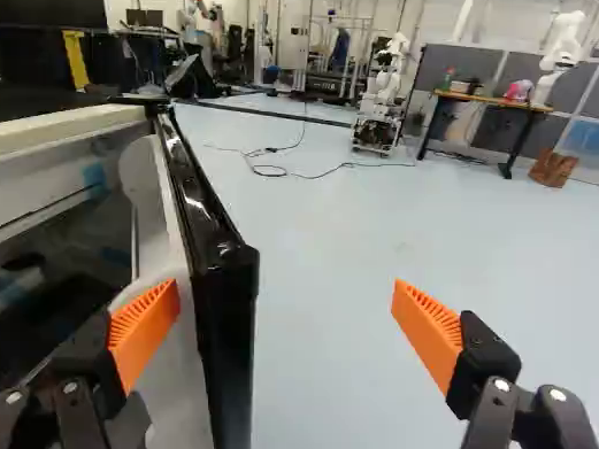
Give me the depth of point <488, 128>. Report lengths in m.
3.336 m

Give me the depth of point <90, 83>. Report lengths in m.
3.626 m

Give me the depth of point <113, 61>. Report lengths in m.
3.537 m

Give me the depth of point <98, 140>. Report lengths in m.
0.475 m

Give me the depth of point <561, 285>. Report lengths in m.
1.564 m

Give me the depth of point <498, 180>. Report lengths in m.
2.944 m

